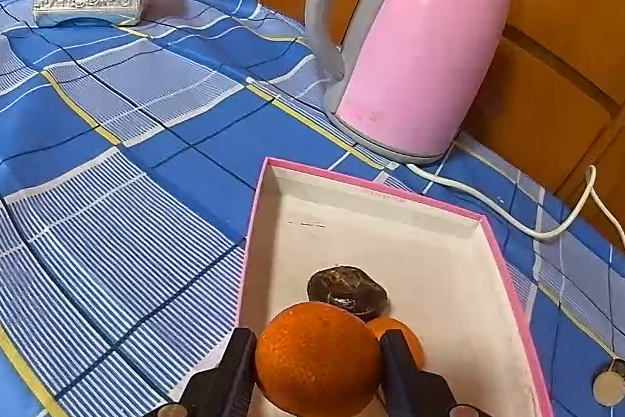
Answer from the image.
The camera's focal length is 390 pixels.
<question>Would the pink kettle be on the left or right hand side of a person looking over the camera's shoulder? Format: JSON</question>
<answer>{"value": "right"}</answer>
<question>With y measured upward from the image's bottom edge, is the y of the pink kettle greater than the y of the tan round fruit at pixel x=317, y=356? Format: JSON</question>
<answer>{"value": "yes"}</answer>
